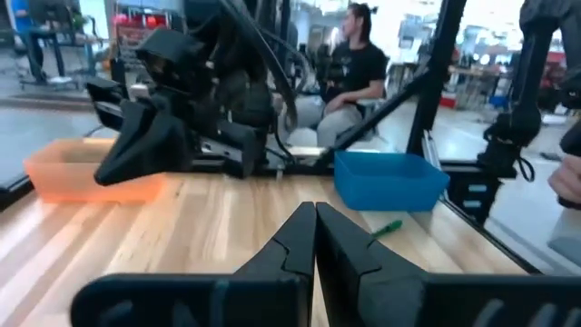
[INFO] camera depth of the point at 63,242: 37.4 centimetres
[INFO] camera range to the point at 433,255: 41.8 centimetres
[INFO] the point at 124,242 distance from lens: 38.4 centimetres
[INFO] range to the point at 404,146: 69.8 centimetres
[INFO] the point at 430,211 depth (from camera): 53.9 centimetres
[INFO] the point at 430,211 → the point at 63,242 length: 57.4 centimetres
